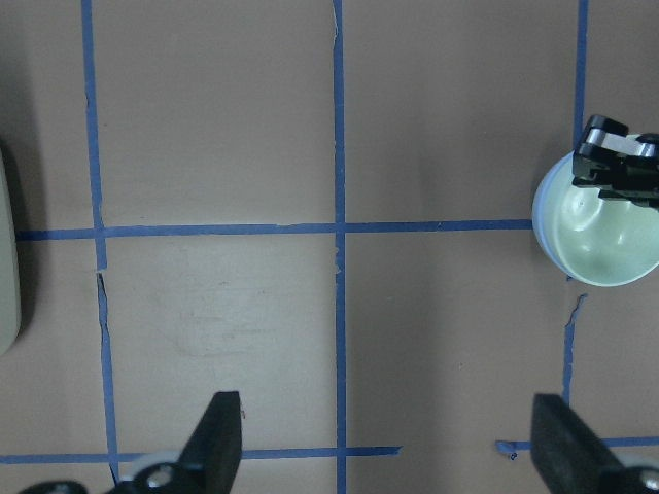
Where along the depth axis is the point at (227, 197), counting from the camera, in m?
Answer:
~0.484 meters.
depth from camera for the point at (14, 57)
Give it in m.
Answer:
~0.467 meters.
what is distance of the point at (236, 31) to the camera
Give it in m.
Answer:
~0.468 meters.
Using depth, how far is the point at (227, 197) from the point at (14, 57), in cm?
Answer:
~24.7 centimeters.
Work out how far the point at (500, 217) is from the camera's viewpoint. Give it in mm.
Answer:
~492 millimeters.
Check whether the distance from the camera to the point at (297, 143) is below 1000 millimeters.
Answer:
Yes.
